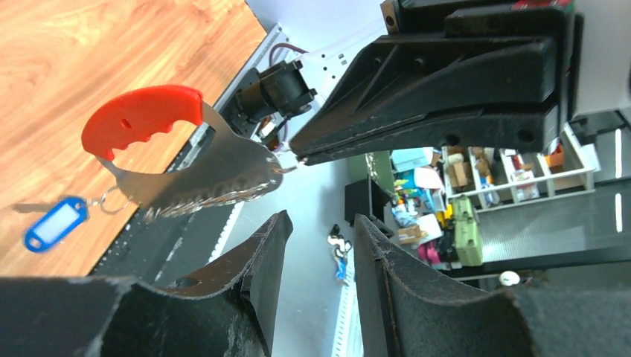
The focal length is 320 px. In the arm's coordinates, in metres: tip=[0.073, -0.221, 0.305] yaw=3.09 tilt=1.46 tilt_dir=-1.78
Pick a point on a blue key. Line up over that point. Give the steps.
Blue key: pixel (52, 223)
Spot straight below the gripper: (59, 282)
Offset right in the image ≈ -0.026 m
Offset up in the image ≈ 0.049 m
Image right, in the arm's axes = (cos(yaw), sin(yaw)) = (cos(3.09), sin(3.09)) = (-0.999, 0.052)
Image up, in the arm's axes = (-sin(yaw), cos(yaw)) = (-0.052, -0.999)
Move = offset right × image right + offset up × image up = -0.026 × (-0.999, 0.052) + 0.049 × (-0.052, -0.999) = (0.023, -0.050) m
New position = tip + move = (0.073, -0.221) + (0.023, -0.050) = (0.096, -0.271) m
Distance to move = √(0.023² + (-0.050)²) = 0.055 m
Lined up already (within 0.02 m)? 0.055 ≥ 0.02, so no
